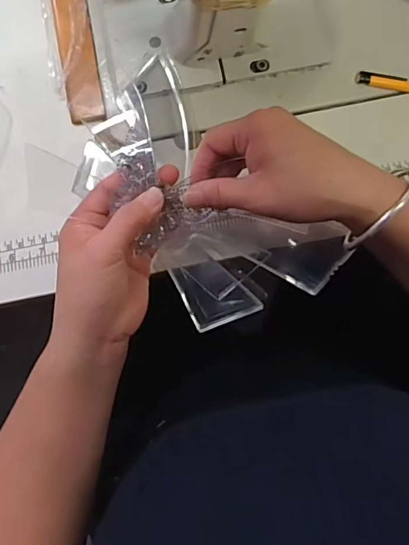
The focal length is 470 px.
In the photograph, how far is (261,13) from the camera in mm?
389

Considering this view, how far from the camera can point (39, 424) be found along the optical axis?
1.089ft

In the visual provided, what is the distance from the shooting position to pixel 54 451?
332mm

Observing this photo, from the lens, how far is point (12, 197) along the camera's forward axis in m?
0.396

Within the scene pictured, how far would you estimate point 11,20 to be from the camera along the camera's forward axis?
407 millimetres

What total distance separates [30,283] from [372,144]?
1.223 feet

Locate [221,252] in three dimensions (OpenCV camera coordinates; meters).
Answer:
(0.013, -0.023, 0.396)

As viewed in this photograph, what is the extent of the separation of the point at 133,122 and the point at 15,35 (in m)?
0.162

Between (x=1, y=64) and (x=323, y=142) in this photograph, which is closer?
(x=323, y=142)

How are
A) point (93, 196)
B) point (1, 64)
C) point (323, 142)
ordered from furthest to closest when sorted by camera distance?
point (1, 64)
point (93, 196)
point (323, 142)

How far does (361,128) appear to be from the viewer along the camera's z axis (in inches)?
19.77

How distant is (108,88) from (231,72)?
0.114 metres

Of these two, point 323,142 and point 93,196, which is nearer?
point 323,142

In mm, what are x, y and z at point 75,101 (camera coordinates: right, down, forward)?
(-119, -159, 396)

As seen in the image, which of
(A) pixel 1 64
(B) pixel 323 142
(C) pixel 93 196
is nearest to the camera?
(B) pixel 323 142

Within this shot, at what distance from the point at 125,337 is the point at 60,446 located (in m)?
0.076

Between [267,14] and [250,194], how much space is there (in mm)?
214

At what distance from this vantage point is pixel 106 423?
0.356 m

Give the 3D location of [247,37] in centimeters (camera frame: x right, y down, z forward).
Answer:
(3.8, -20.4, 36.7)

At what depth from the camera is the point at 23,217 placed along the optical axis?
395mm

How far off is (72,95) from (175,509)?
0.318 m

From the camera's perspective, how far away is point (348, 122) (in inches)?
20.12
